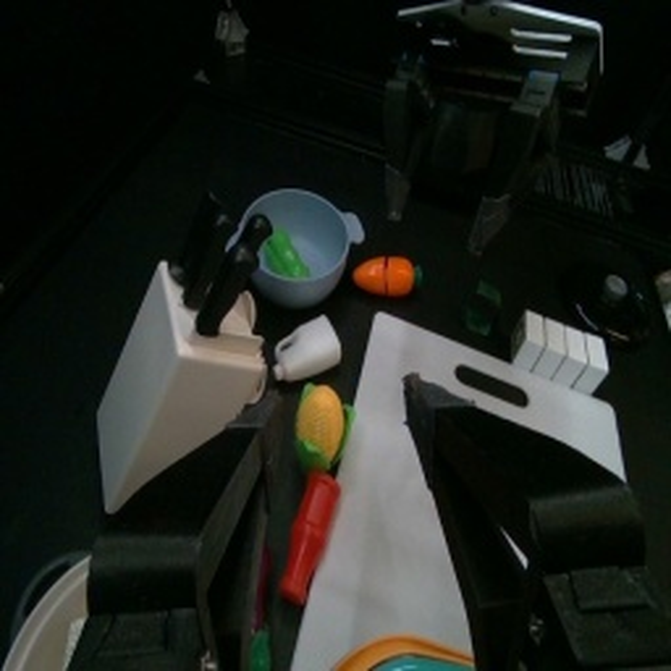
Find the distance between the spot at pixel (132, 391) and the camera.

Roughly 29.6cm.

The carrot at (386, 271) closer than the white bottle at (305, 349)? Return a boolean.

False

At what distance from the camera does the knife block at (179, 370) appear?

Around 25.6cm.

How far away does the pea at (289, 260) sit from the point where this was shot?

About 45.7cm.

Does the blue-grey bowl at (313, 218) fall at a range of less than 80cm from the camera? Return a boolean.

True

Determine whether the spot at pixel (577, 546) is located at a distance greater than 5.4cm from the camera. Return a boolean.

True

